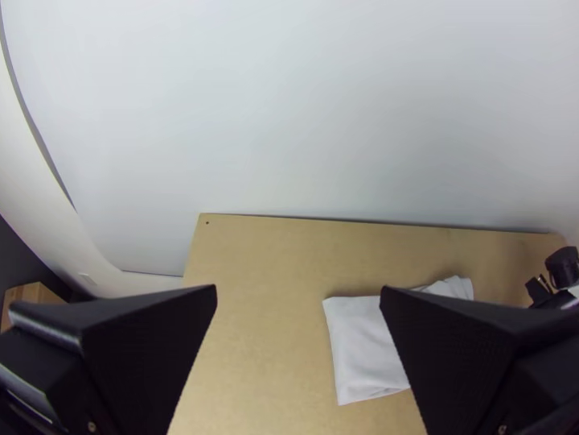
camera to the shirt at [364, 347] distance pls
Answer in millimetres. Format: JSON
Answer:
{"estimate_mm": 438}
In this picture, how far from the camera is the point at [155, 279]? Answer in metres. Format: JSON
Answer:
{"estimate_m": 0.909}
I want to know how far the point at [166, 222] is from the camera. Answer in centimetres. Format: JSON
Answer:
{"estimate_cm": 65.5}
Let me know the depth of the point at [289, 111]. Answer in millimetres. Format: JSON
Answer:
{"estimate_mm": 429}
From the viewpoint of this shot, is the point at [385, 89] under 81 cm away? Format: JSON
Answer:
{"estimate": true}
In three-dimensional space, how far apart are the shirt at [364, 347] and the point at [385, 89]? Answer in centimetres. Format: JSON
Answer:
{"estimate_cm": 43.5}
